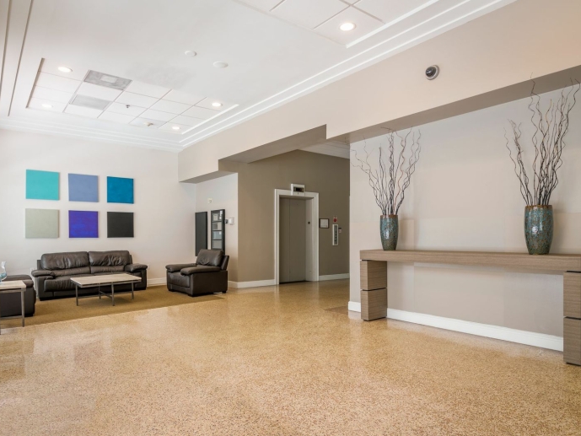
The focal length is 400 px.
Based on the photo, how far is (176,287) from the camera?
332 inches

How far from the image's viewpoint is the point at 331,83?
593 cm

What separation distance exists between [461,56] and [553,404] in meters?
3.46

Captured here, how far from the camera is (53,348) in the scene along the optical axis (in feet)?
14.2

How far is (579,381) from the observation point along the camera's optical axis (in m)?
3.40

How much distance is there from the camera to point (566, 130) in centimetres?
425

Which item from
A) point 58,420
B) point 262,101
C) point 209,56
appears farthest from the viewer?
point 262,101

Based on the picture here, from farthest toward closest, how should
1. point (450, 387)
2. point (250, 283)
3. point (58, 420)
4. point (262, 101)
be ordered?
1. point (250, 283)
2. point (262, 101)
3. point (450, 387)
4. point (58, 420)

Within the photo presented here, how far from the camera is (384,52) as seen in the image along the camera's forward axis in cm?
513

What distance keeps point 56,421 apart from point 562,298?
4.70 metres

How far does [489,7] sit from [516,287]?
3032 mm

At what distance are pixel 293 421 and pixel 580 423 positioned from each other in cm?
189

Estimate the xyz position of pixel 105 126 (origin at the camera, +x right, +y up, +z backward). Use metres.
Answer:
(-4.05, 2.01, -8.62)

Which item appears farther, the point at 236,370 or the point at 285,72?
the point at 285,72

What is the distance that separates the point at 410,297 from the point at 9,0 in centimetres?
579

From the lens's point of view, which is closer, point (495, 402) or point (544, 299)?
point (495, 402)

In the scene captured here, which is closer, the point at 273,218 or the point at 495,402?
the point at 495,402

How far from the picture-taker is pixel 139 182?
9723 millimetres

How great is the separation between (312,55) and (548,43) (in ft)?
8.72

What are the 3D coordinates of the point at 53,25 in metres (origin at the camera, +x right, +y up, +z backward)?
(-2.67, 2.16, -4.41)

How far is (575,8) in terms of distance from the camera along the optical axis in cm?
362

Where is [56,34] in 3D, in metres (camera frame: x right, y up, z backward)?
(-2.76, 2.16, -4.62)

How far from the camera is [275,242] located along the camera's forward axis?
9485 mm
